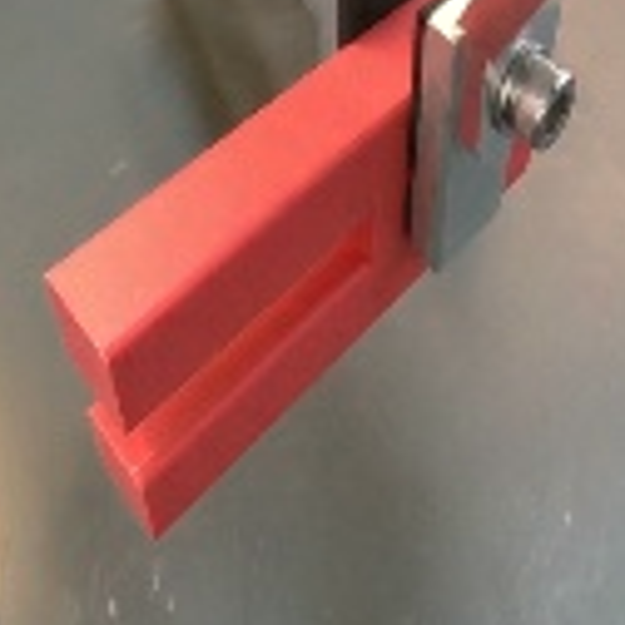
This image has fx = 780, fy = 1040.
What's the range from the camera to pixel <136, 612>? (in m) Its depth is about 0.233 m.
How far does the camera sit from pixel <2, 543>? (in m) Around 0.247 m.
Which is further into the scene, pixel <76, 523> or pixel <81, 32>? Pixel <81, 32> is the farther one.
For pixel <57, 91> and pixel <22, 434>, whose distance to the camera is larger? I think pixel <57, 91>.
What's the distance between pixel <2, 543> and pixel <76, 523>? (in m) Around 0.023 m, point to point.
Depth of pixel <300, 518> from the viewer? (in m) Depth: 0.240 m.
